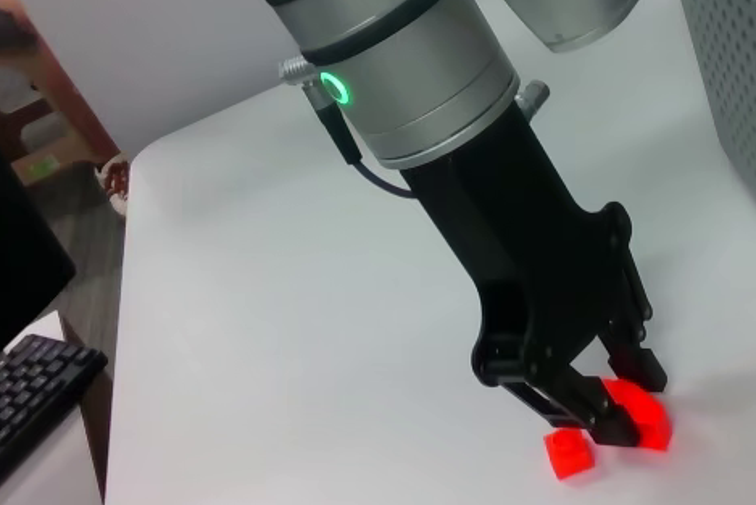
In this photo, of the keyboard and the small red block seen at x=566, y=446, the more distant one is the keyboard.
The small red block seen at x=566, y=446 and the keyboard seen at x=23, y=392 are 0.68 metres apart.
